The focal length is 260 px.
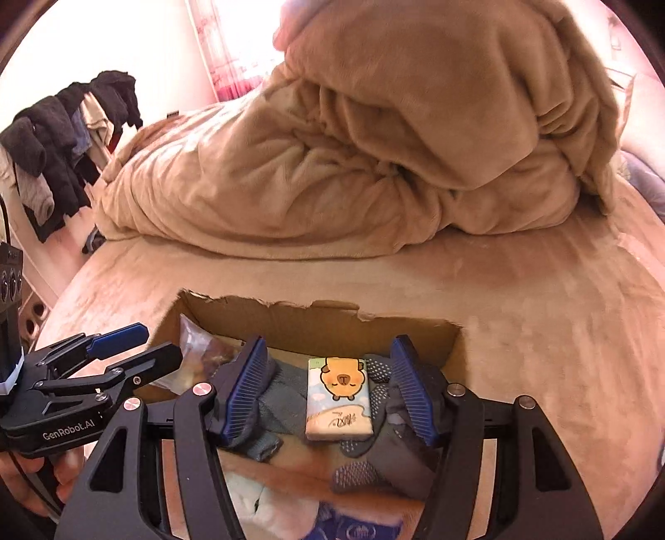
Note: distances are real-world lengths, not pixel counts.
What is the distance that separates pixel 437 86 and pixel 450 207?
16.4cm

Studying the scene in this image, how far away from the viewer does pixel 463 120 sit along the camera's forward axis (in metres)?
0.160

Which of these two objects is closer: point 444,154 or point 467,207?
point 444,154

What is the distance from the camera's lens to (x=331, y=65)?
0.168 m

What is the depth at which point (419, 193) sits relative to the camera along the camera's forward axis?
0.287 m

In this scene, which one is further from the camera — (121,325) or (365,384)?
(121,325)

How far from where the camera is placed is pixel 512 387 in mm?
164

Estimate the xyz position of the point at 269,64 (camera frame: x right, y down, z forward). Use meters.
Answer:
(-0.587, -2.068, 1.878)

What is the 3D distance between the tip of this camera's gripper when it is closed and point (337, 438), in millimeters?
81

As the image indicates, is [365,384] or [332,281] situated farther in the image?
[332,281]

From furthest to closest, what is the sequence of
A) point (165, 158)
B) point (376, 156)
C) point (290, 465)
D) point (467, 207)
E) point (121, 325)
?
point (165, 158) > point (121, 325) > point (467, 207) > point (376, 156) > point (290, 465)

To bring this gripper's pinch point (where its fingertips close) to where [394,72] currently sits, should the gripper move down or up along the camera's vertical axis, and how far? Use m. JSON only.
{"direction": "up", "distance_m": 0.185}

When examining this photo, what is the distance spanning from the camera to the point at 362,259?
0.320 metres

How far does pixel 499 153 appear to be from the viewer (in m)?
0.182

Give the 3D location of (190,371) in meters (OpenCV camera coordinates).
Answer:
(-0.114, 0.081, 0.179)

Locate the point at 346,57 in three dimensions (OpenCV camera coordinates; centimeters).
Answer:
(1.4, -17.1, 15.1)

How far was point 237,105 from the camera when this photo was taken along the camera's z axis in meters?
0.515

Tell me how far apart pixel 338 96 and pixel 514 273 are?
0.973 feet

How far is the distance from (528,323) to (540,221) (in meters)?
0.182

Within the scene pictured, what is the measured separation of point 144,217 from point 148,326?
276 millimetres

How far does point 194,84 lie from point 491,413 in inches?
121.64

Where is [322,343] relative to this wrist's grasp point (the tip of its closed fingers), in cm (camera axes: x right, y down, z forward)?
(-0.6, 2.3, 8.0)

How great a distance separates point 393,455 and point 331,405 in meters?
0.057

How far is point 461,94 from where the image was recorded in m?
0.139

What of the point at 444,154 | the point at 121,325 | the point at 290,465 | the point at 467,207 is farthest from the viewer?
the point at 121,325

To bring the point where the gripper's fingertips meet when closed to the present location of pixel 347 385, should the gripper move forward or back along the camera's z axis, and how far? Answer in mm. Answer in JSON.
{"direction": "forward", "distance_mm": 46}

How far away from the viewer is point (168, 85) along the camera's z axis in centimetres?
157.4
